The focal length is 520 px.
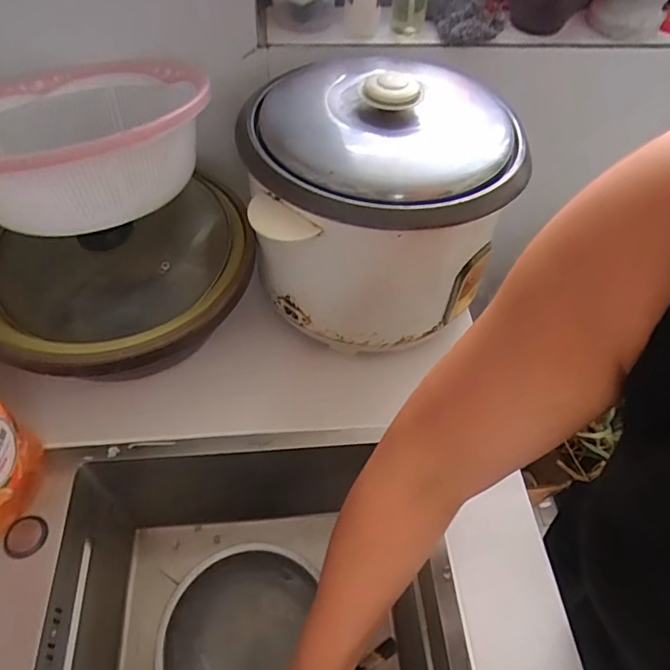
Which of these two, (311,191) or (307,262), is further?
(307,262)

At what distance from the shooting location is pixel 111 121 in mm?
678

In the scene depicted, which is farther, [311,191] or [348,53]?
[348,53]

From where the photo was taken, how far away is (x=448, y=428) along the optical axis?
0.354 meters

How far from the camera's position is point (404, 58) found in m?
0.646

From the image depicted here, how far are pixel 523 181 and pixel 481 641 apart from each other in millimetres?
427

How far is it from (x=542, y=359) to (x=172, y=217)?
44.2cm

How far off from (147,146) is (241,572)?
1.603 ft

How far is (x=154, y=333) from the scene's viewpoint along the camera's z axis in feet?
1.673

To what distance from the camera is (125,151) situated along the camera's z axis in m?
0.443

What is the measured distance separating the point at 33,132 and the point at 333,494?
60.4 centimetres

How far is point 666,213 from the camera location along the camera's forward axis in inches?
9.38

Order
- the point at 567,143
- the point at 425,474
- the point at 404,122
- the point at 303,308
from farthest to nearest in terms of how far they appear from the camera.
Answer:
the point at 567,143
the point at 303,308
the point at 404,122
the point at 425,474

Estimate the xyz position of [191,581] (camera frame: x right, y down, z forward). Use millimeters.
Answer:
(-166, 286, 603)

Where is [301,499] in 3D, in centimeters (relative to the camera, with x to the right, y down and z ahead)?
(-4.5, 22.0, 69.7)

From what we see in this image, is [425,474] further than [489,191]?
No

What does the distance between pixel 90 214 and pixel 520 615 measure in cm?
54.1

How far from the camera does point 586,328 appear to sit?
26.2 cm

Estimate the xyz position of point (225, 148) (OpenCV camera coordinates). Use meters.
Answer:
(-0.125, -0.212, 0.592)

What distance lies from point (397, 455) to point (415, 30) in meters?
0.563

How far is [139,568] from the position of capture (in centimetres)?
68.2

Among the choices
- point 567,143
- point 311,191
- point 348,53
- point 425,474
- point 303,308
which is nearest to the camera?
point 425,474

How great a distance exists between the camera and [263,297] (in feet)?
2.088
